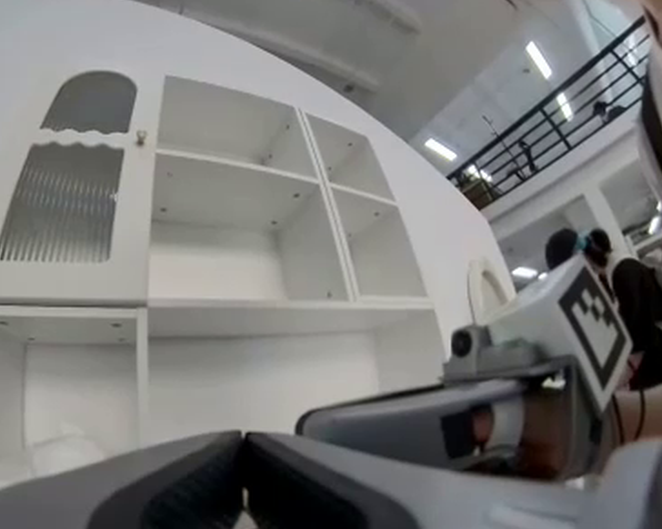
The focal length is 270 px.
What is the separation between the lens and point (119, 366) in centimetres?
43.7

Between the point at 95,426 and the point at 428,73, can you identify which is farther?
the point at 428,73

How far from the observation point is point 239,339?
647mm

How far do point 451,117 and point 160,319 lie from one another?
249.56 inches

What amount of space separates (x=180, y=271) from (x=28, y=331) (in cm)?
38.5

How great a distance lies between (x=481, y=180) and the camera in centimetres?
521.9

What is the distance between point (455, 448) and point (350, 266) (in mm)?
527

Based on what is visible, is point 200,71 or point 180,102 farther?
point 200,71

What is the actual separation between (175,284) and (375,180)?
2.359ft

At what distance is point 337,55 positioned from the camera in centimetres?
511.0

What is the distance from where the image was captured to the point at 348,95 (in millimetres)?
5773

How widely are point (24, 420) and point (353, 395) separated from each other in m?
0.853

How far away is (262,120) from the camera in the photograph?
0.820m

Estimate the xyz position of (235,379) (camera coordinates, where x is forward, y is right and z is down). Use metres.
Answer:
(0.596, -0.218, 0.278)

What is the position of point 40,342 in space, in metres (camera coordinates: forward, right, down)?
(0.331, -0.567, 0.149)

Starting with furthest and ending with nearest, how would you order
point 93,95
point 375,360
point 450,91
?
point 450,91 > point 375,360 > point 93,95

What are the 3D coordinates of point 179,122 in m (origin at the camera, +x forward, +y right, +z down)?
(0.706, -0.426, -0.450)

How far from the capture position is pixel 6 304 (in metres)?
0.198

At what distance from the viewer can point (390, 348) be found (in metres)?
0.865

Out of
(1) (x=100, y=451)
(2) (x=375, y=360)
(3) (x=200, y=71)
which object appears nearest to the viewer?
(1) (x=100, y=451)

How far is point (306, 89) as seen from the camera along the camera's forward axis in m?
1.522

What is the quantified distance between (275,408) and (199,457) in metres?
0.639
